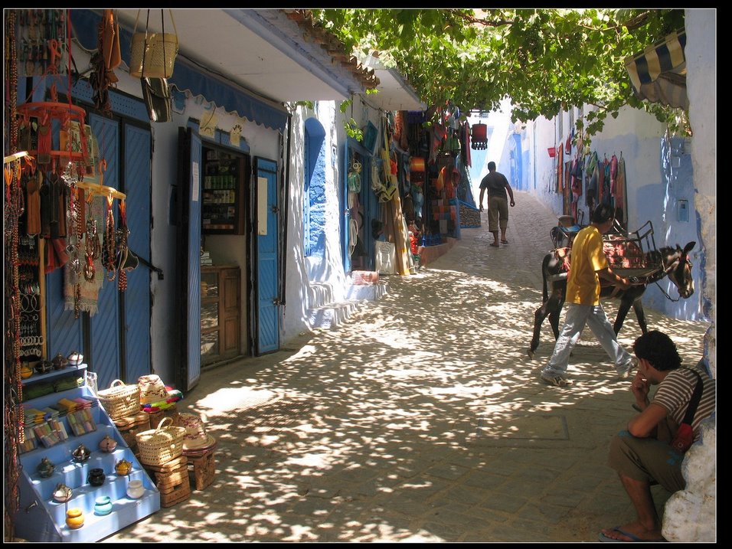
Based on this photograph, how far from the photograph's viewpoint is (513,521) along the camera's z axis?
146 inches

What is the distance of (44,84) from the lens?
175 inches

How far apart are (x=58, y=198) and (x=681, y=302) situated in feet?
30.7

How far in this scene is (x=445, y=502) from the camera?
397cm

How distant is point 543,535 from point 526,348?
5077mm

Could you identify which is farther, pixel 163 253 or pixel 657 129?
pixel 657 129

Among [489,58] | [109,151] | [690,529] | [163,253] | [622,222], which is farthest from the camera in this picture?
[622,222]

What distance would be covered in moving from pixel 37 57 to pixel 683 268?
20.4ft

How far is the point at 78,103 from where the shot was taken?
4.84 meters

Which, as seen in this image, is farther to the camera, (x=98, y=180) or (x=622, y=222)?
(x=622, y=222)

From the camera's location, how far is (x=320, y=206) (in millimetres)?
10627

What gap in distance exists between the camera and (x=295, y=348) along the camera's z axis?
864 centimetres

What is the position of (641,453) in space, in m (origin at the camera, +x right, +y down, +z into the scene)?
(1.37, 0.89, 3.36)

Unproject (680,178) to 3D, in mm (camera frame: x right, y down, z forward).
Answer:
(4915, -1497, 10584)

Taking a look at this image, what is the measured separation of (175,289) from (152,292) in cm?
31

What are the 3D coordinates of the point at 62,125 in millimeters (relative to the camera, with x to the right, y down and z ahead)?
(-1899, -929, 4198)

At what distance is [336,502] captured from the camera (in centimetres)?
400

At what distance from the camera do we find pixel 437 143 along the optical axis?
16704 millimetres

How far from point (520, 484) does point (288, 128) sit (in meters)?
5.89

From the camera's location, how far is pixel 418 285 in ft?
41.5

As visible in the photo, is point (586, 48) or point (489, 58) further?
point (489, 58)

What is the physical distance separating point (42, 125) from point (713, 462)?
13.4 feet

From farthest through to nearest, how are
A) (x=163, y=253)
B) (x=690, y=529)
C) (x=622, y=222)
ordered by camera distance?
1. (x=622, y=222)
2. (x=163, y=253)
3. (x=690, y=529)
